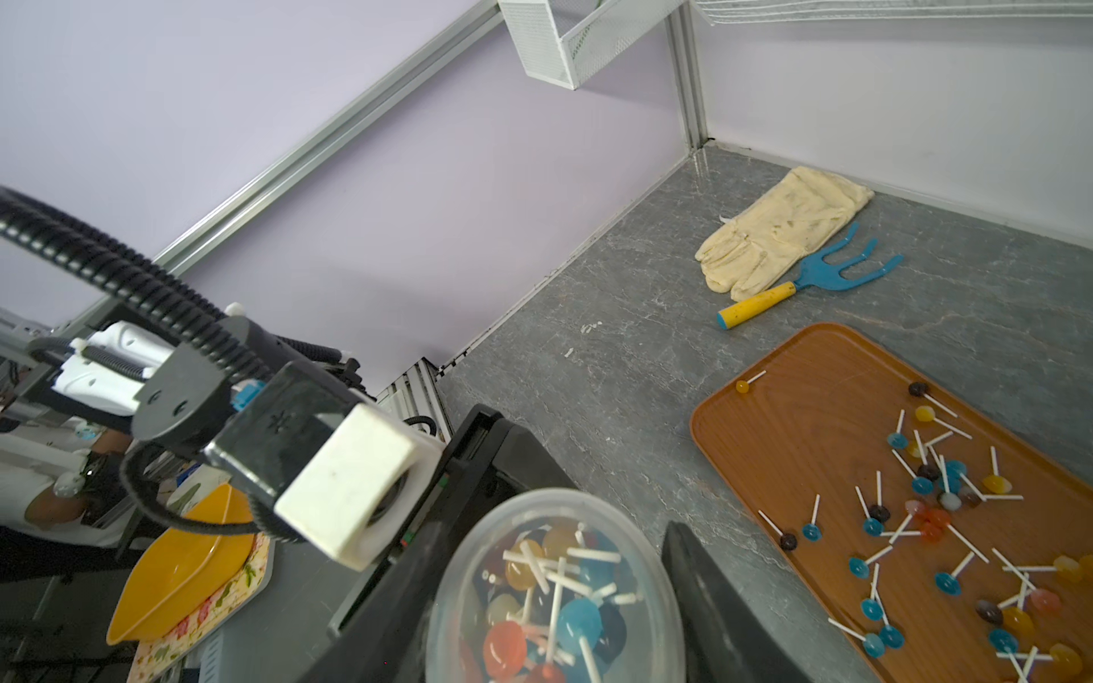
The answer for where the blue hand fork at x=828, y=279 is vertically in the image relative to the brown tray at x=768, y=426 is up.
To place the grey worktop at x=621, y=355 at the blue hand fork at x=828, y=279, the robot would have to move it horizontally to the right in the image.
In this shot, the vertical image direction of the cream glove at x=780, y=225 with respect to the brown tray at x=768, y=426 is up.
